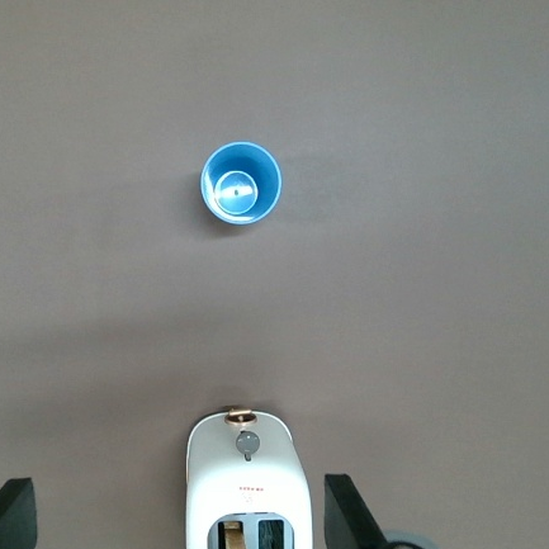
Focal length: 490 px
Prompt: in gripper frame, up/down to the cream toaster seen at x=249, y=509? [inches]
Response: down by 7.2

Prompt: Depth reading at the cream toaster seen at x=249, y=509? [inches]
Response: 19.4

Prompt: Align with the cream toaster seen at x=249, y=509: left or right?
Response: right

